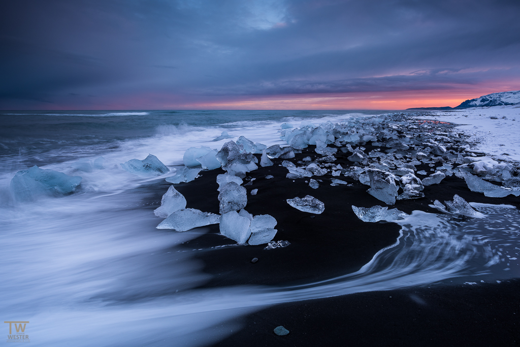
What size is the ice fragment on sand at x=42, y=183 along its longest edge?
1.13 meters or so.
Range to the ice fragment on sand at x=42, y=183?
About 4.24 meters from the camera.
